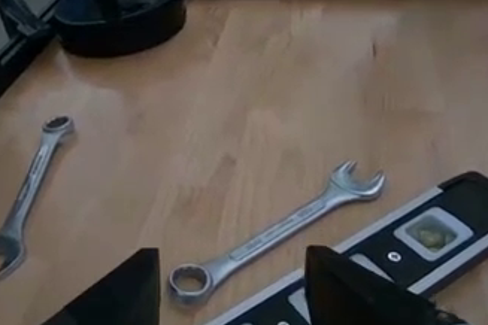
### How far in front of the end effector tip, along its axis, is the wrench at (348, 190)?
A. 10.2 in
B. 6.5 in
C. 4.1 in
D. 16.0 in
B

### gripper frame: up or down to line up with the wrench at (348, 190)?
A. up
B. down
B

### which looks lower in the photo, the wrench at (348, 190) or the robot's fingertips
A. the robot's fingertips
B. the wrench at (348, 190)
A

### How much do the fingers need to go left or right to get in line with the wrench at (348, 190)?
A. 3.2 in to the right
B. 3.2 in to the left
A

